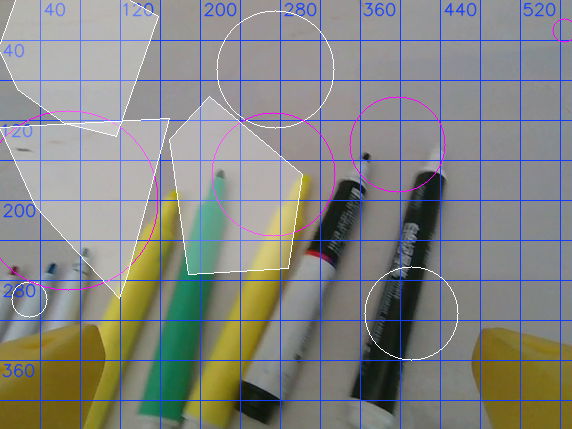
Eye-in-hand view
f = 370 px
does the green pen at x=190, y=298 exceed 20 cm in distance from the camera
No
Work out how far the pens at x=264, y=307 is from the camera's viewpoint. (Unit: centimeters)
14.7
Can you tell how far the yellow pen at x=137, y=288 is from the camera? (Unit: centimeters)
15.9
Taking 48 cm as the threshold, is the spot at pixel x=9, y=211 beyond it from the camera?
No
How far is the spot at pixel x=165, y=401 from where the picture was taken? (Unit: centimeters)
12.9
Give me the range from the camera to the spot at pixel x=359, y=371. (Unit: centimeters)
12.8
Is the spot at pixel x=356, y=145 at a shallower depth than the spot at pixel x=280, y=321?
No
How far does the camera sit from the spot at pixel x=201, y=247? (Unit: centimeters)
16.6
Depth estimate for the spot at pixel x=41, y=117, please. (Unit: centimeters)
26.1
